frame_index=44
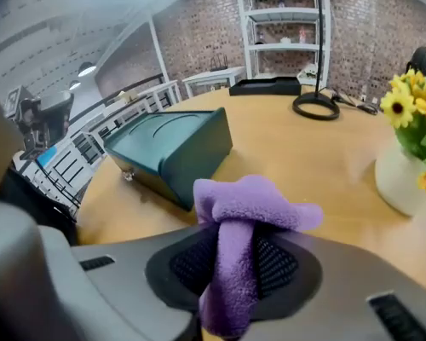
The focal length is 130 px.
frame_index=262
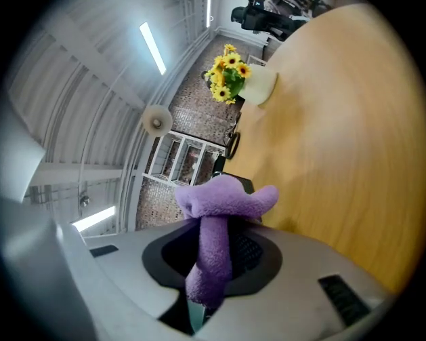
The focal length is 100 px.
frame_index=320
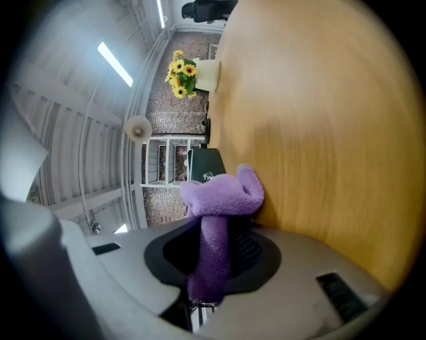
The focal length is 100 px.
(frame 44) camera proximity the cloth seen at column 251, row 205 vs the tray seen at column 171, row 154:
cloth
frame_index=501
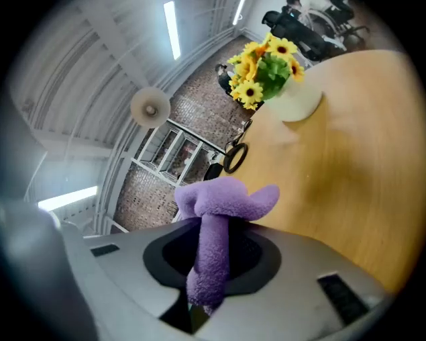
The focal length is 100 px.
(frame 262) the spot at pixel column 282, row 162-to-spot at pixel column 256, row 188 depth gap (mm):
51
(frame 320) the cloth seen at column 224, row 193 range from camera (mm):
87
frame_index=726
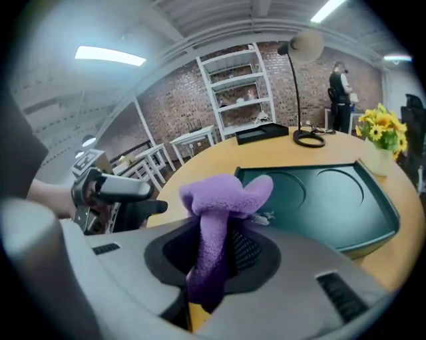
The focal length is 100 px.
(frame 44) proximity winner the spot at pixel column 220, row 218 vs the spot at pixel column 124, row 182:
spot at pixel column 220, row 218
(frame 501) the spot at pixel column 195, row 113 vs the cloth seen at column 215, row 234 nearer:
cloth seen at column 215, row 234
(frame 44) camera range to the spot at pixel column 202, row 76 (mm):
1587
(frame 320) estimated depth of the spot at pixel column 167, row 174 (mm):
1875
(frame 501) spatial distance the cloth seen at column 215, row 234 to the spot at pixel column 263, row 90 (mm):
206
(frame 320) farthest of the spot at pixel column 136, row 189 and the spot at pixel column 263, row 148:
spot at pixel column 136, row 189
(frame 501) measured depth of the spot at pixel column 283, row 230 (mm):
104
